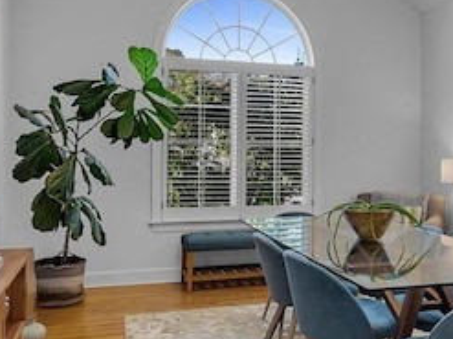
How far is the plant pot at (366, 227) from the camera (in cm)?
279.7
